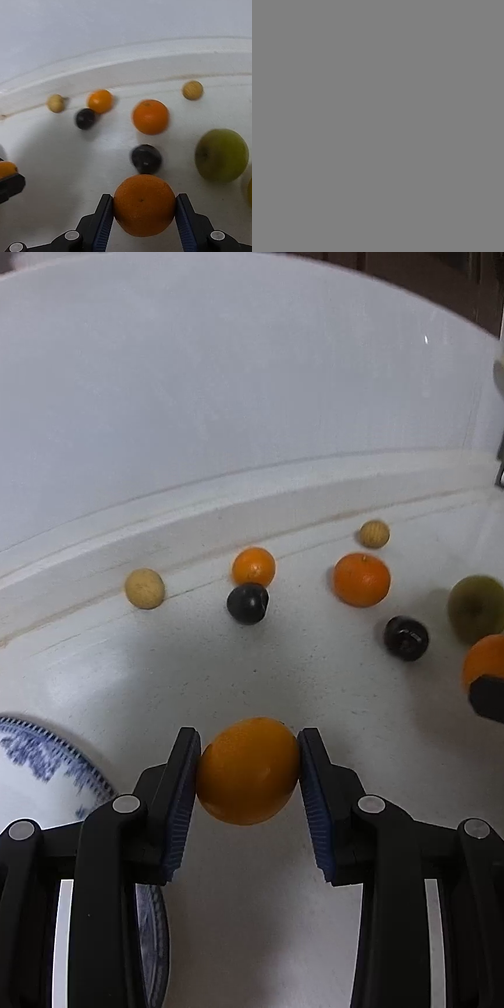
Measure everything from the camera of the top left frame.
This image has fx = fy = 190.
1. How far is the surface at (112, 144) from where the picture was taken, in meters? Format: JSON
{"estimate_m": 0.220}
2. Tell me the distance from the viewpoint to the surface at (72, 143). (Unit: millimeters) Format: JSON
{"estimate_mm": 234}
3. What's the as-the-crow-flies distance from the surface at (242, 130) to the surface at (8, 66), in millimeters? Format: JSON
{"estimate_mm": 357}
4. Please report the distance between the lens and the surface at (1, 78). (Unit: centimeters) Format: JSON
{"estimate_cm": 28.5}
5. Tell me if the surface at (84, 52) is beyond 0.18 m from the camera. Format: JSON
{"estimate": true}
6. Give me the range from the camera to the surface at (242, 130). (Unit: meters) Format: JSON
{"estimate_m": 0.197}
